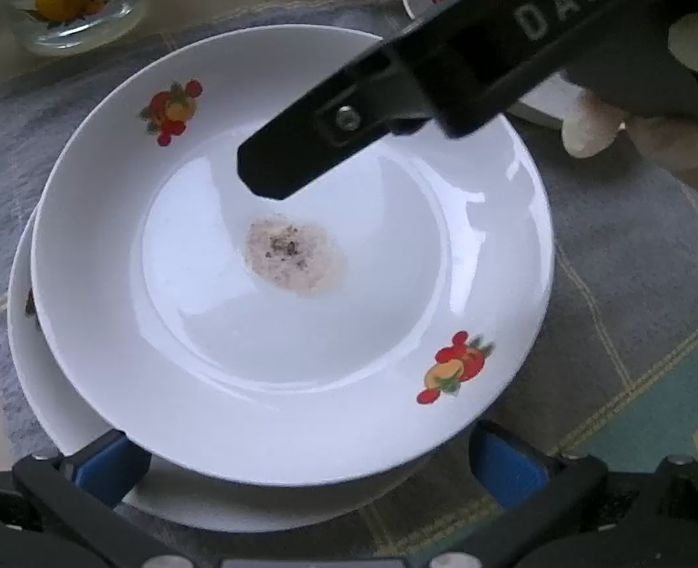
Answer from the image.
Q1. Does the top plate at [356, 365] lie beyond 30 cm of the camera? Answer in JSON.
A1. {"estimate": false}

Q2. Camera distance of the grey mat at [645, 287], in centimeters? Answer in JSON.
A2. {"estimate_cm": 22.6}

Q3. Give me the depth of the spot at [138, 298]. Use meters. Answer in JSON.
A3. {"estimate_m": 0.151}

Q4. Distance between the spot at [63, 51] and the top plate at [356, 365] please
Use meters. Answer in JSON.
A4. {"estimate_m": 0.260}

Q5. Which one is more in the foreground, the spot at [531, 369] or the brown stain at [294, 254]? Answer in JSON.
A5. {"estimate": "brown stain at [294, 254]"}

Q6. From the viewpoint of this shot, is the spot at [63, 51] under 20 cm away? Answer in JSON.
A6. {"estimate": false}

